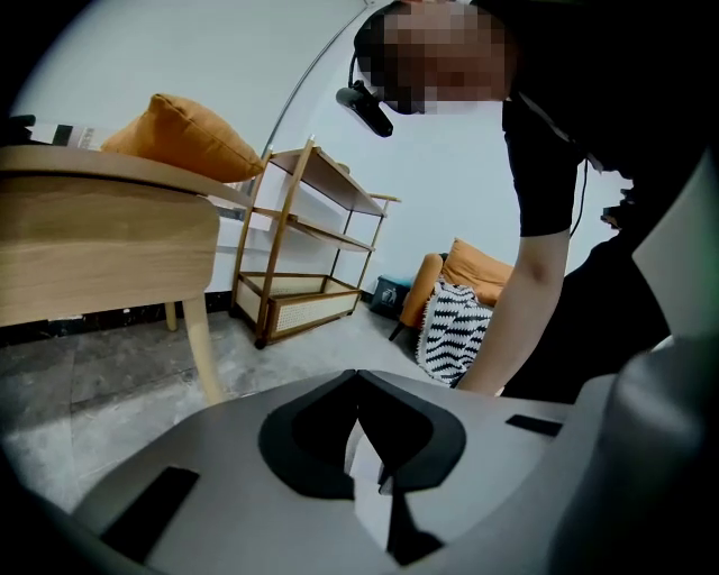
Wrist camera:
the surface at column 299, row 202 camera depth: 743 mm
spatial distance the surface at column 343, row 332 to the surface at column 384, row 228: 1075 mm
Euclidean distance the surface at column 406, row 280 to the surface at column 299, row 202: 1031 mm
